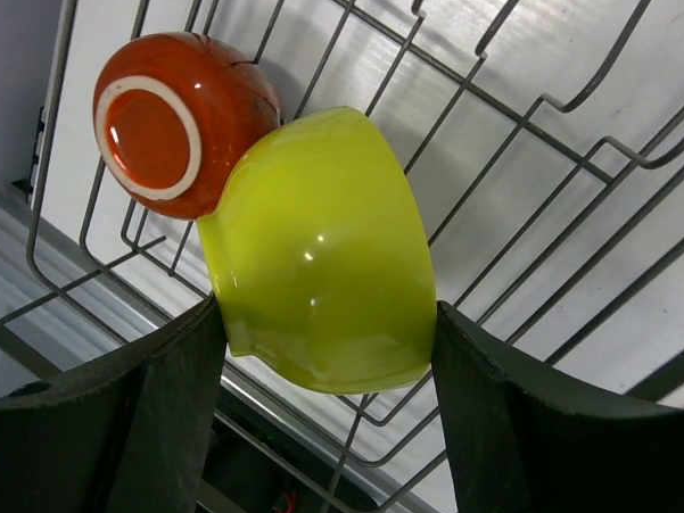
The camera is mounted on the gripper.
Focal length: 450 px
- What's the camera's distance to pixel x=555, y=199? Answer in centimeters. Round it. Leave out the unit.
= 22
- What's the camera's distance to pixel x=615, y=72? Answer in centimeters. Round it. Leave out the unit.
= 19
- What's the camera's distance to pixel x=316, y=141? Answer in centimeters. Round it. Leave out the unit.
= 13
- What's the camera's distance to pixel x=644, y=32? Answer in centimeters. Round it. Leave out the unit.
= 18
- What's the camera's distance to pixel x=93, y=26? Answer in centimeters. Round it. Leave out the unit.
= 27
- What's the camera's distance to pixel x=606, y=323? Answer in centimeters. Round it. Leave out the unit.
= 23
- Give me the depth of pixel x=162, y=307. Answer in centimeters. Round it. Leave out the unit.
= 34
